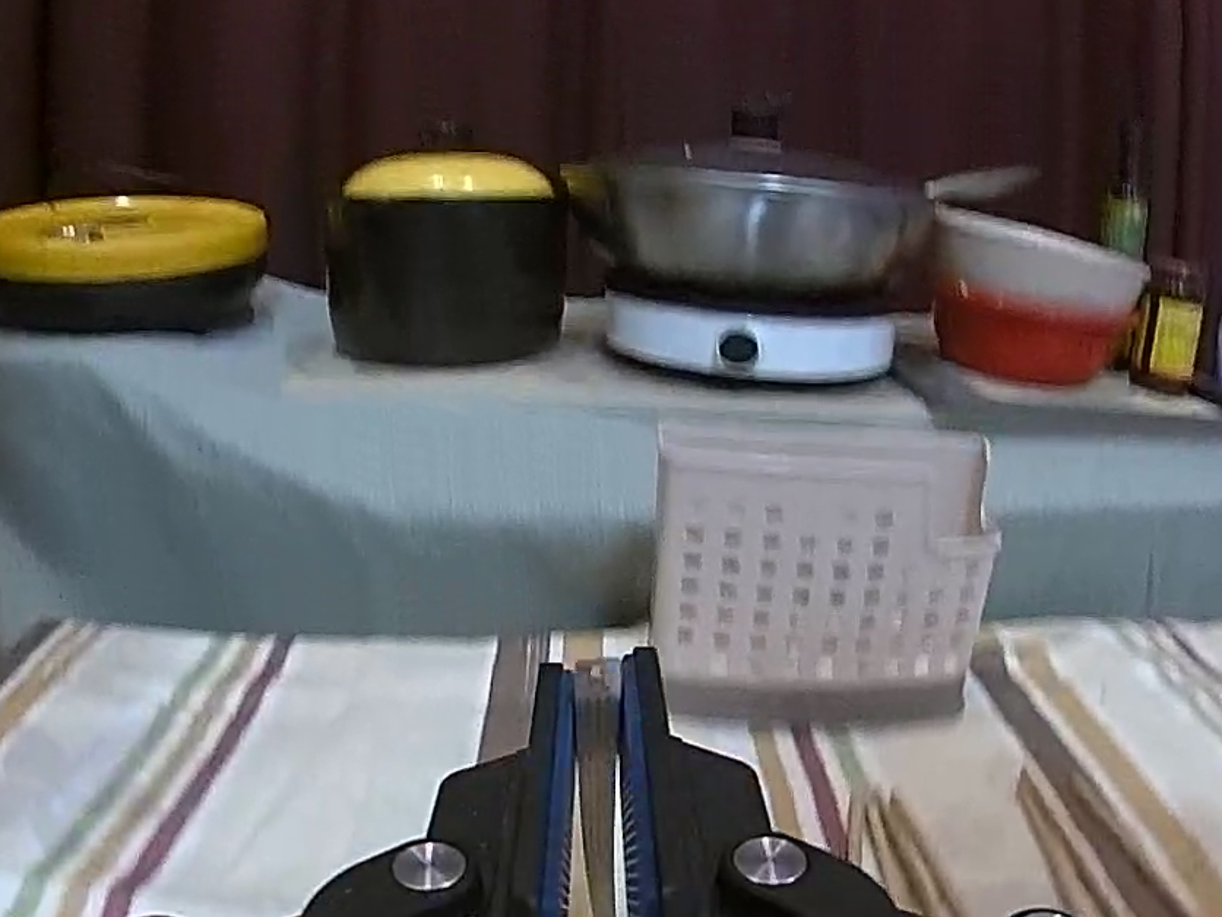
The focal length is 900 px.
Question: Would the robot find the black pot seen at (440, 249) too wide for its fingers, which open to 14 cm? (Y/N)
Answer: Y

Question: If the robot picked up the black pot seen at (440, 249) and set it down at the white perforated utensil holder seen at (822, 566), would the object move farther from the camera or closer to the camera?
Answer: Closer

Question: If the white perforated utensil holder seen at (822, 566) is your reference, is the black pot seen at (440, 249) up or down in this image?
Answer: Up

